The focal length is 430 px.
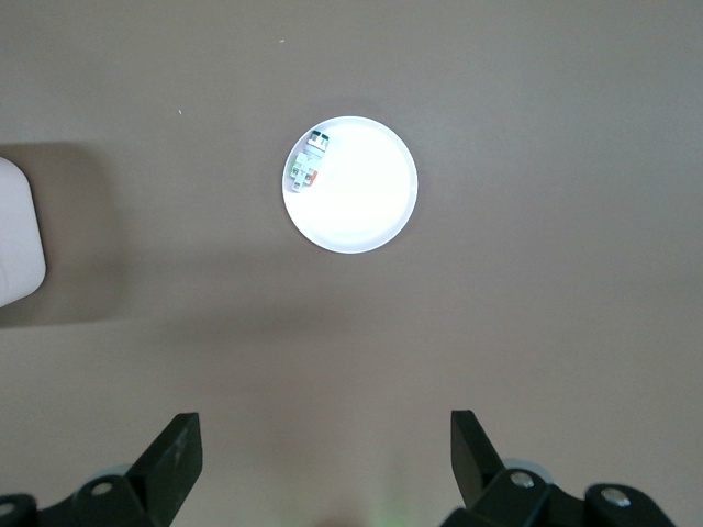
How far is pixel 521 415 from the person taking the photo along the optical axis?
26.03 inches

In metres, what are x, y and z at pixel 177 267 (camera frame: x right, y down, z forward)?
(-0.255, 0.003, 0.612)

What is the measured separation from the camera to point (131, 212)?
23.51 inches

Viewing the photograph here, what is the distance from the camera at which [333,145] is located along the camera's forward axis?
58.3 cm

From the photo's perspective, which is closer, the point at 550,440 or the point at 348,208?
the point at 348,208

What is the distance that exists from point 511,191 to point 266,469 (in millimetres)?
566

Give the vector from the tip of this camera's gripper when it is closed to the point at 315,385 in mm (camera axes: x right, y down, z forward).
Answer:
(-47, 124, 483)

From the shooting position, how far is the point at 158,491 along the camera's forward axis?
0.118m

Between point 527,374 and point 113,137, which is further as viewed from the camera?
point 527,374

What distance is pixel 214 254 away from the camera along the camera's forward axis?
24.00 inches

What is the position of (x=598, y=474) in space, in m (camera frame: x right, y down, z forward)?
(0.396, 0.340, 0.682)

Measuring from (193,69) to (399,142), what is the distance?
11.49 inches

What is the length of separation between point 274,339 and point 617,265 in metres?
0.520

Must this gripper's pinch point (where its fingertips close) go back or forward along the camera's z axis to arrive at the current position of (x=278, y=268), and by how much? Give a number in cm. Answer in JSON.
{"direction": "forward", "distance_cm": 45.1}

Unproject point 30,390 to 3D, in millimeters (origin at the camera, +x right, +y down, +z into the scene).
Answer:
(-493, 191, 641)

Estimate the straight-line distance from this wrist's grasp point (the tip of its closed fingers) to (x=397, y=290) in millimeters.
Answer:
466

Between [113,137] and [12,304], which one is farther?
[12,304]

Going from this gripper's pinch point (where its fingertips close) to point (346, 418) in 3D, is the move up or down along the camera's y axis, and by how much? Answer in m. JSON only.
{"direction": "down", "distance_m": 0.179}

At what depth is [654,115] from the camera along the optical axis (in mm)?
584

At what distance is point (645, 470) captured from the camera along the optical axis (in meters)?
0.682

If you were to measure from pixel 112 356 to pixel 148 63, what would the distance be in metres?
0.423

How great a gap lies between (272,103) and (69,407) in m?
0.552

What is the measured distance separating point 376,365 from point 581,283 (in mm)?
328

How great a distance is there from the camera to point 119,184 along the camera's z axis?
1.936 feet

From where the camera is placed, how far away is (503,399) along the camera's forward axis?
65.6cm
